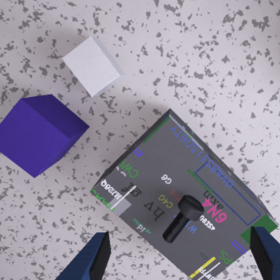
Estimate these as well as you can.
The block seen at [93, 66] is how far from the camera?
21.6cm

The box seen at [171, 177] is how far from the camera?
21.2cm

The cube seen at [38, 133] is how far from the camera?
21.7cm

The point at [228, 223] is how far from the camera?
21.6cm

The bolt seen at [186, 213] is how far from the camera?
19.5cm

